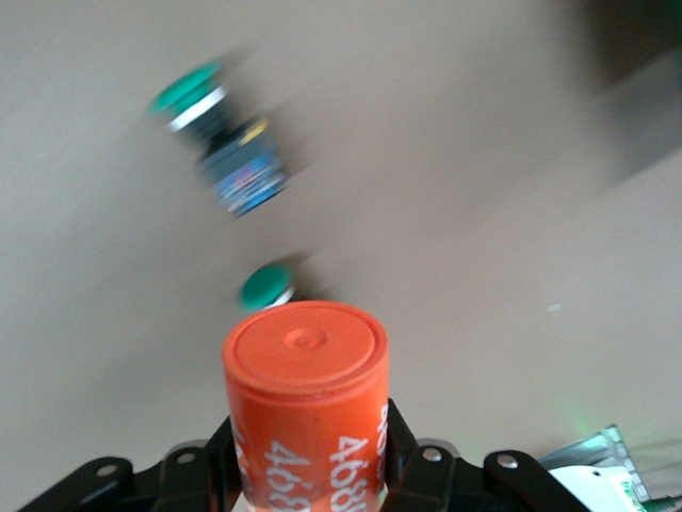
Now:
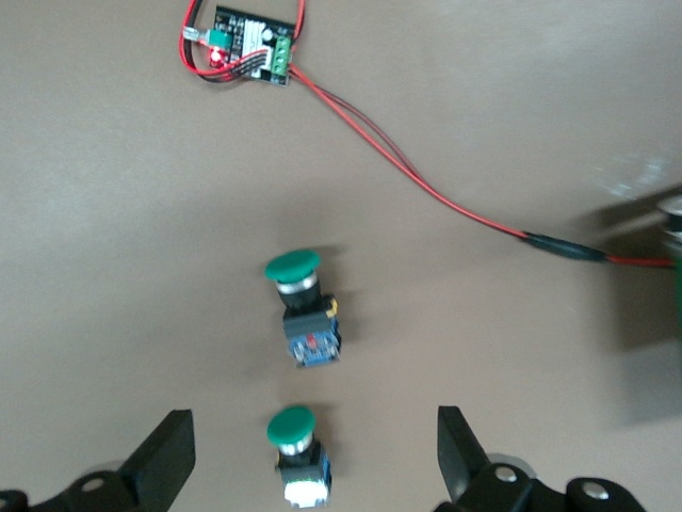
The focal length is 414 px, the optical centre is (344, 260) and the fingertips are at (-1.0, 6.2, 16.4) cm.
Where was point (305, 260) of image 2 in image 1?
[192, 76]
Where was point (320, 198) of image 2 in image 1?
out of view
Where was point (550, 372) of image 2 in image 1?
[531, 140]
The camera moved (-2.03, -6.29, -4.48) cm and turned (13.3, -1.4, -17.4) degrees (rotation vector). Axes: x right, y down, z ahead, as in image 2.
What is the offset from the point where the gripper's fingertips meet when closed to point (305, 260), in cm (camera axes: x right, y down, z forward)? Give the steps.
In image 1: (192, 76)
Lens distortion: small
Without the rotation = (192, 76) rotated by (-13.3, 1.4, 17.4) degrees = (258, 150)
Disparity in y = 150 - 260 = -110 px
Pixels from centre = 150 - 260 = -110 px
Depth = (focal length × move down - pixels from centre × move ahead) / disparity = (414 × (-6.29) - (-110) × (-4.48)) / (-110) = (-2604.06 - 492.8) / (-110) = -3096.86 / (-110) = 28.2 cm
Right of the camera = (x - centre x) × depth / focal length = (305 - 344) × 28.2 / 414 = -2.7 cm
Down from the camera = (y - centre y) × depth / focal length = (260 - 260) × 28.2 / 414 = 0.0 cm
From the fingertips = (right, down, depth) - fingertips = (-2.7, 0.0, 28.2) - (-1.0, 6.2, 16.4) = (-1.7, -6.2, 11.8) cm
Between the fingers? no
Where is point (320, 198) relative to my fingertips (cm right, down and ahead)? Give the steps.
In image 1: out of view, so can't triangulate
Depth ≈ 28.5 cm
Right of the camera = (x - centre x) × depth / focal length = (320 - 344) × 28.5 / 414 = -1.7 cm
Down from the camera = (y - centre y) × depth / focal length = (198 - 260) × 28.5 / 414 = -4.3 cm
From the fingertips = (right, down, depth) - fingertips = (-1.7, -4.3, 28.5) - (-1.0, 6.2, 16.4) = (-0.7, -10.5, 12.1) cm
Between the fingers? no
